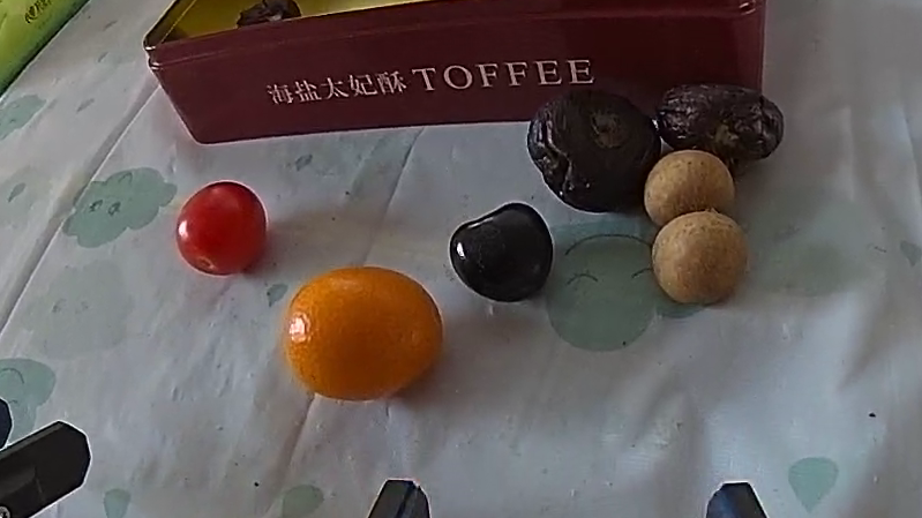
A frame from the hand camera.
Operator: Between saying the red tomato located at (222,225) is on the photo's right and saying it is on the photo's left, which is the mistake, the first or the second?
Robot: the first
Operator: If the picture were rotated 90 degrees clockwise, would the black fruit located at (502,252) appear above or below the red tomato located at (222,225)?
Robot: below
